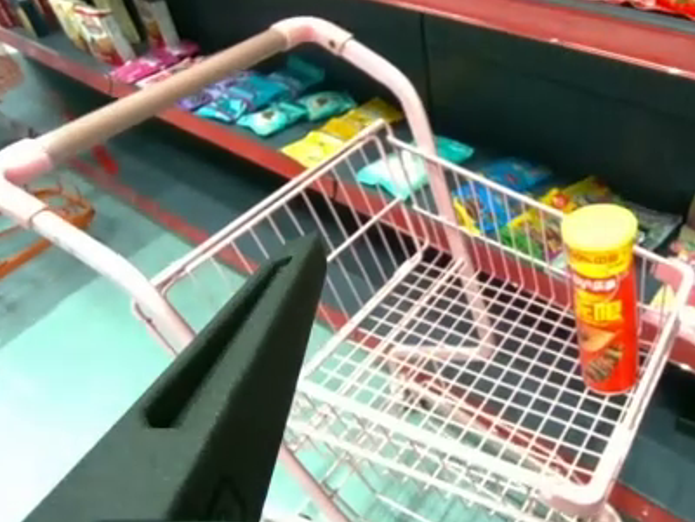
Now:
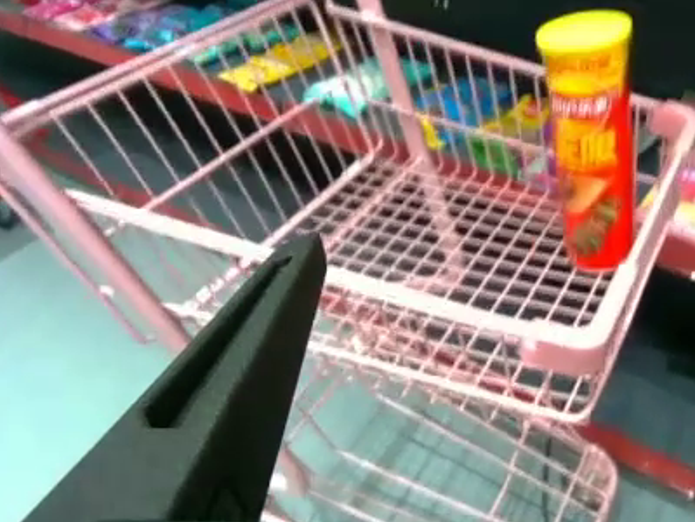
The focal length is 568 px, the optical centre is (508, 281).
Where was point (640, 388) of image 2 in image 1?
[647, 449]
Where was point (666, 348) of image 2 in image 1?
[674, 409]
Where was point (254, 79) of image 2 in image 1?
[313, 156]
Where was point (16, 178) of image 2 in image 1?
[171, 337]
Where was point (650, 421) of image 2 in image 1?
[655, 480]
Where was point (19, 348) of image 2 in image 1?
[96, 375]
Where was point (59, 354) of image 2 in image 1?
[130, 382]
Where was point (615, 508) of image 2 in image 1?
out of view
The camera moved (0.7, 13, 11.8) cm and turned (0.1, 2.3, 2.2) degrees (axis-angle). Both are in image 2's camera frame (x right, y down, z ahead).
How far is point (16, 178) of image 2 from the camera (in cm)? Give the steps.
Match in image 1: (171, 337)
Lens distortion: small
Corrected for the turn = (171, 337) rotated by (-0.1, -2.3, -2.2) degrees = (142, 353)
Shift in y = 353 - 178 = 175 px
Pixels from centre = 353 - 281 = 72 px
Depth = (focal length × move down - pixels from centre × move ahead) / shift = (568 × 13 - 72 × 11.8) / 175 = (7384 - 849.6) / 175 = 6534.4 / 175 = 37.3 cm
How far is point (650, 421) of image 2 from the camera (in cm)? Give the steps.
Match in image 1: (655, 480)
Lens distortion: small
Corrected for the turn = (655, 480) rotated by (-0.1, -2.3, -2.2) degrees = (638, 474)
Shift in y = 474 - 421 = 53 px
Pixels from centre = 474 - 281 = 193 px
Depth = (focal length × move down - pixels from centre × move ahead) / shift = (568 × 13 - 193 × 11.8) / 53 = (7384 - 2277.4) / 53 = 5106.6 / 53 = 96.4 cm
